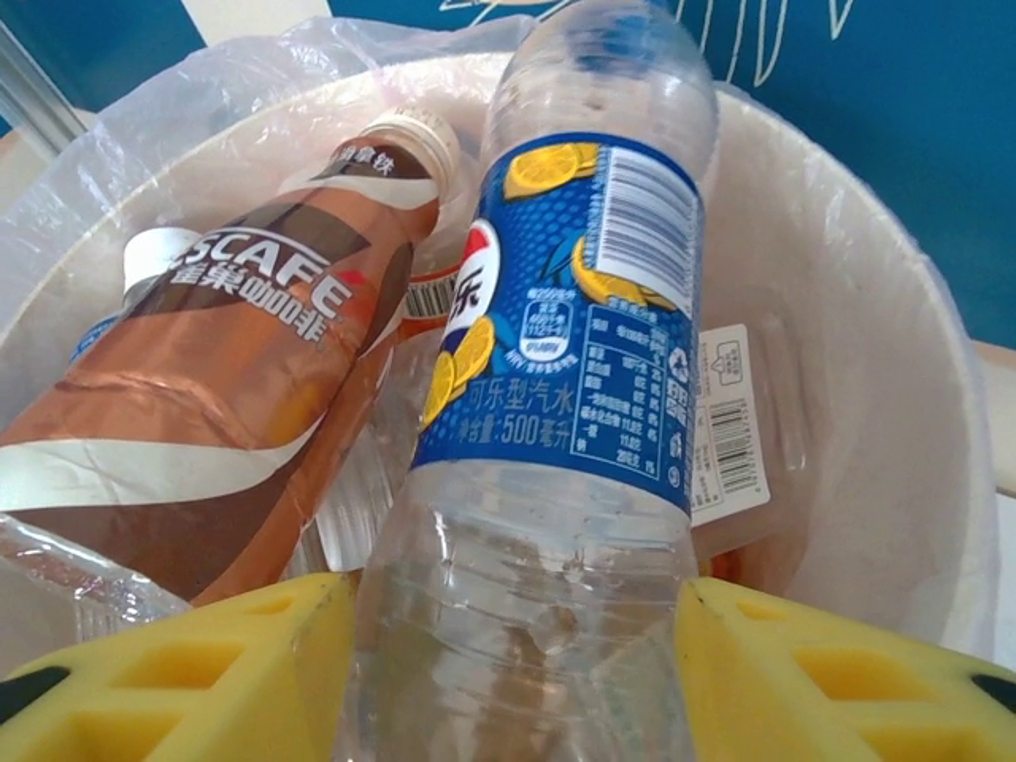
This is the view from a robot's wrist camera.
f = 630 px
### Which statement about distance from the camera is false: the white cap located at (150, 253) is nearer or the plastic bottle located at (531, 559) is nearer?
the white cap is nearer

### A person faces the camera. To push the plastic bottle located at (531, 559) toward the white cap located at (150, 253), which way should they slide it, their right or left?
right

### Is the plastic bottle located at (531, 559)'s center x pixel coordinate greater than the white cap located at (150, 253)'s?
yes

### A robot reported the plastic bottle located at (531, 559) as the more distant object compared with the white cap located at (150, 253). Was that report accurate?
no

